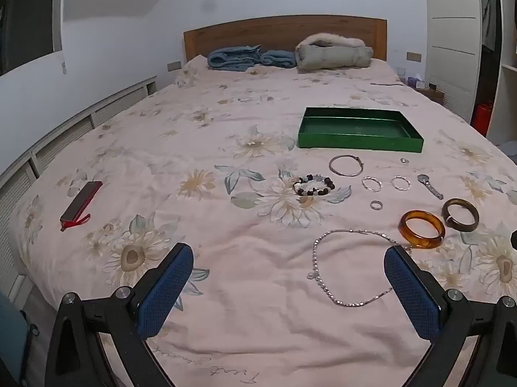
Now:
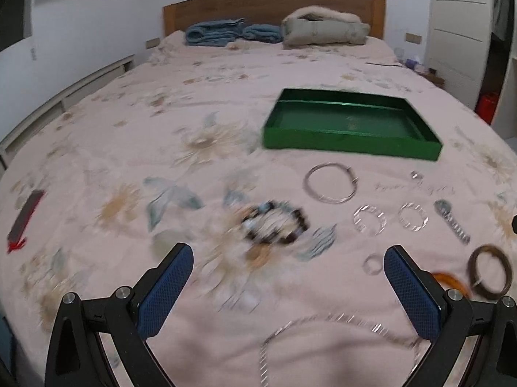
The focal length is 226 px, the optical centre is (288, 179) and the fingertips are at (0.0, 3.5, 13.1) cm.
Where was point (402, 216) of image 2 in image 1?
[394, 182]
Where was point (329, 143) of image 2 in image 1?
[343, 143]
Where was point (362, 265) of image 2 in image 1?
[369, 205]
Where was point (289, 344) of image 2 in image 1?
[329, 244]
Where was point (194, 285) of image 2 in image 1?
[267, 216]
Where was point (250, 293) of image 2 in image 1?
[304, 218]
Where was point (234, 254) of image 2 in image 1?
[291, 200]
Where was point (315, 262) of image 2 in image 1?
[341, 203]
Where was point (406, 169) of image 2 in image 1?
[397, 157]
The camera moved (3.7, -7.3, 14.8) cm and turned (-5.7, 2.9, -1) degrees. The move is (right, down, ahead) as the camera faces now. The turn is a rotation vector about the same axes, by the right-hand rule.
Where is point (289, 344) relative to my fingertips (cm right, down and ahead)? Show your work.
Same point in image 1: (329, 244)
Lens distortion: too large to triangulate
Depth ≈ 14.3 cm
Right of the camera ≈ 0.0 cm
Down from the camera ≈ 13.1 cm
From the fingertips = (right, down, depth) - fingertips = (0.0, 13.1, 14.3) - (0.0, 3.5, 13.1) = (0.0, 9.6, 1.2) cm
If I closed now, would that point be between the fingertips? no
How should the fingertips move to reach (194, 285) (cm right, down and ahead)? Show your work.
Same point in image 1: (267, 216)
Lens distortion: too large to triangulate
Depth ≈ 17.5 cm
Right of the camera ≈ -8.6 cm
Down from the camera ≈ 9.6 cm
From the fingertips = (right, down, depth) - fingertips = (-8.6, 9.6, 17.5) - (0.0, 3.5, 13.1) = (-8.6, 6.1, 4.4) cm
If I closed now, would that point be between the fingertips? no
